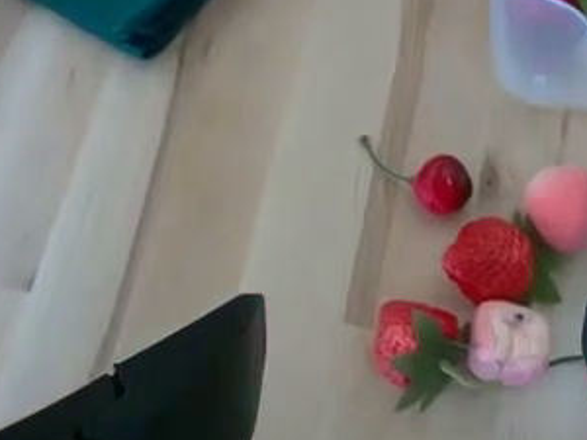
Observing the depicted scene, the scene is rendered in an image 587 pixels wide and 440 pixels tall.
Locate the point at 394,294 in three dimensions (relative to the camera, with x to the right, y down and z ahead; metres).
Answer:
(0.040, 0.029, 0.248)

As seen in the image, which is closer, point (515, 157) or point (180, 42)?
point (515, 157)

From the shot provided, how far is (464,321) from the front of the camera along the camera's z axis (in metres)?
0.238

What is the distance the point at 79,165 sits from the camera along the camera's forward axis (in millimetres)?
296

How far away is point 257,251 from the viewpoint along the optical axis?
265mm

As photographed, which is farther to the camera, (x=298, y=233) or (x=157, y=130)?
(x=157, y=130)

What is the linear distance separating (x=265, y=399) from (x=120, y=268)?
0.084 metres

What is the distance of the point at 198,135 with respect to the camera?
0.946 feet

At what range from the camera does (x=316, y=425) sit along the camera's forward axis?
0.238 metres

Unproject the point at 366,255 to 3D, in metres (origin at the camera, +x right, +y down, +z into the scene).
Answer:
(0.030, 0.014, 0.255)

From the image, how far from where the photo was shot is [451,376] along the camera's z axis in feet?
0.718

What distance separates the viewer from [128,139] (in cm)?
29.5

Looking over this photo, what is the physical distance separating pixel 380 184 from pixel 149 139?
0.350 ft

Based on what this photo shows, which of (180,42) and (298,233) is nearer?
(298,233)

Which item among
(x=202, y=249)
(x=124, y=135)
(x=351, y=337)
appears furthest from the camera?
(x=124, y=135)

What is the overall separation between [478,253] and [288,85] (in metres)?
0.121

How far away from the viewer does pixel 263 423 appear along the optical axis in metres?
0.243

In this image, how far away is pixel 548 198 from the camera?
0.221m

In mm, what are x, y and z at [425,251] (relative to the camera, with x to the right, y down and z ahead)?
(53, 13, 250)

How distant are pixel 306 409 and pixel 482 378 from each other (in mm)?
68

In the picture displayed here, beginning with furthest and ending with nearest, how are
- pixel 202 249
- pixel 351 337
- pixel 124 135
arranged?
pixel 124 135 > pixel 202 249 > pixel 351 337

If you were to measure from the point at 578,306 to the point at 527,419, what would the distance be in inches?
1.84

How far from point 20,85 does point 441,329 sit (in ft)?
0.756
